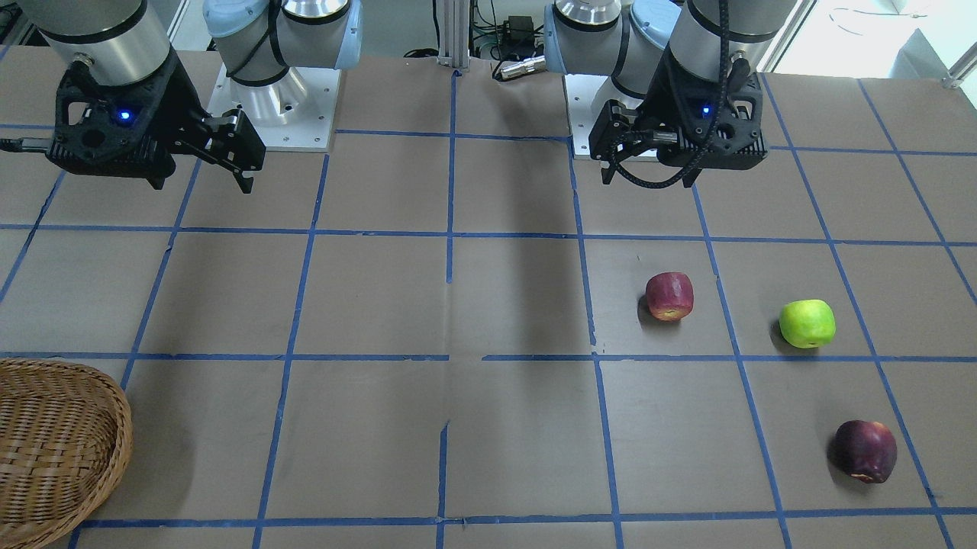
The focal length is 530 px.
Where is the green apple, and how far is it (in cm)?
(804, 323), 84.0 cm
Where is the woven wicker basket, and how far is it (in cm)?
(66, 430), 75.2 cm
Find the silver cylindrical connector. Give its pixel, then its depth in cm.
(527, 65), 117.5 cm
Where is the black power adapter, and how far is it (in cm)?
(517, 43), 222.4 cm
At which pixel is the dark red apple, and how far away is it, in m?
(866, 451), 0.746 m
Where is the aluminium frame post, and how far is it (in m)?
(453, 46), 1.149 m
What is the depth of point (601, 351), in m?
0.869
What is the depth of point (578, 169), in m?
1.058
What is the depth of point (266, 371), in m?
0.829
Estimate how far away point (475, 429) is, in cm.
79.8
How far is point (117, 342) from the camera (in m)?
0.835
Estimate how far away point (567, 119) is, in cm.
112.3
